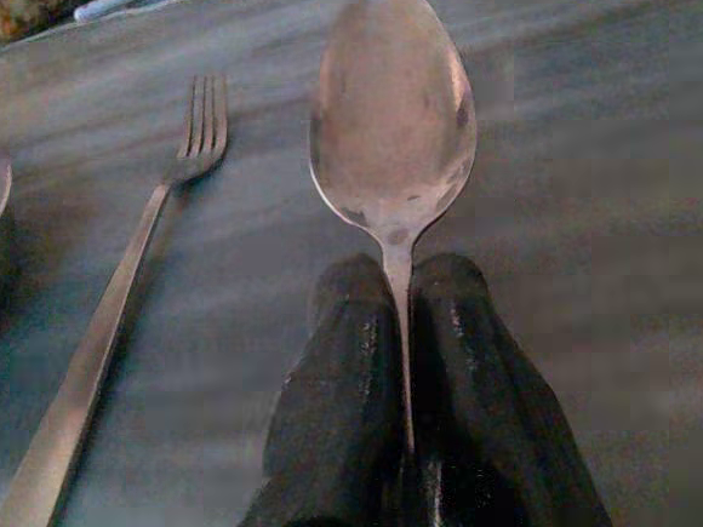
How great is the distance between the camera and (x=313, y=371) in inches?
2.65

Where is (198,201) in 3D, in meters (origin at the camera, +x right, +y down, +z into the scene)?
(-0.055, -0.022, 0.177)

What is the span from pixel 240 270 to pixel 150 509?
0.06 meters

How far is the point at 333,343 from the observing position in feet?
0.23

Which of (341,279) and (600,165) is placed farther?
(600,165)

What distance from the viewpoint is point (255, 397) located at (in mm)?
113

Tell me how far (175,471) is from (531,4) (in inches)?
8.97

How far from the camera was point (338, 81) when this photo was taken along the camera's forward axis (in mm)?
126

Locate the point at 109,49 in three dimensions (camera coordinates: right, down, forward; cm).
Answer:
(-18.2, -16.2, 36.8)

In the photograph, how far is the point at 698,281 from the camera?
0.10 meters

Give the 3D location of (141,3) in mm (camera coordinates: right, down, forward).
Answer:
(-191, -237, 442)

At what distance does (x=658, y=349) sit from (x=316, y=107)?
9.7 cm

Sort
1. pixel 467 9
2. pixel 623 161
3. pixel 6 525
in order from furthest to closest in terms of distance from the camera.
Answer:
pixel 467 9, pixel 623 161, pixel 6 525

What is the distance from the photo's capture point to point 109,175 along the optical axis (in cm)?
21.2

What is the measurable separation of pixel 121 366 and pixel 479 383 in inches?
4.09

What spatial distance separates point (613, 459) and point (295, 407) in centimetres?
5.8

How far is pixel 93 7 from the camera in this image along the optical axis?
0.46m

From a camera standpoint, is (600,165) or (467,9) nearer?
(600,165)

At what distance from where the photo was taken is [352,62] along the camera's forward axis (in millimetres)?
126

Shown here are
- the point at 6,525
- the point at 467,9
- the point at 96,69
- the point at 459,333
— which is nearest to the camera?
the point at 459,333

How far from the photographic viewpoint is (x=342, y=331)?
0.07 meters

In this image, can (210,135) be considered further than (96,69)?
No

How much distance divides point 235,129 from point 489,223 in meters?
0.13
